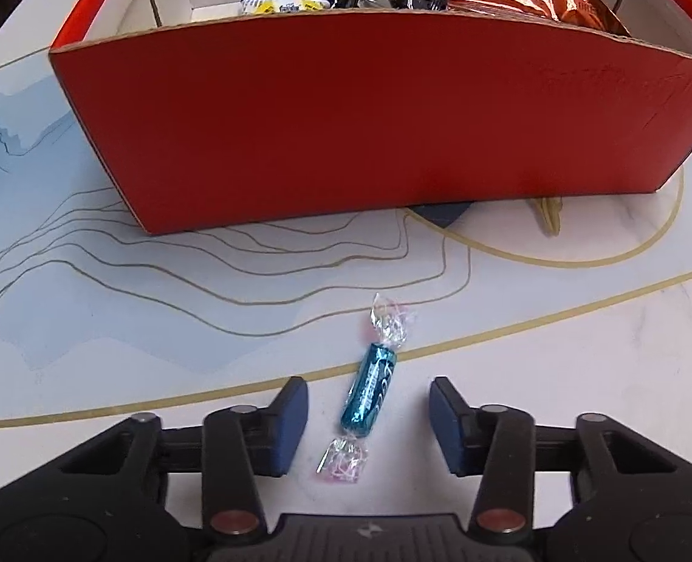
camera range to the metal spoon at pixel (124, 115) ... Not in view.
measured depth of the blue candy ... 16.2cm.
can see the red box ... Yes.
